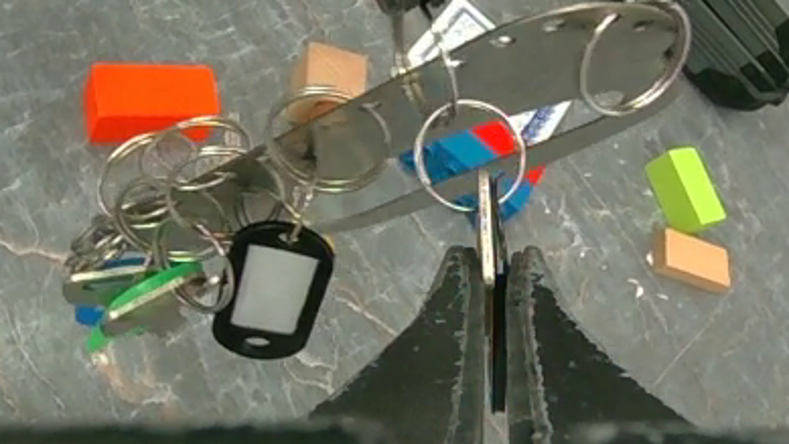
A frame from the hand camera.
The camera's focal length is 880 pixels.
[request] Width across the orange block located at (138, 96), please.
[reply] That'd be about 2.8 centimeters.
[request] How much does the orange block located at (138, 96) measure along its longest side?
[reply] It's 5.3 centimeters long.
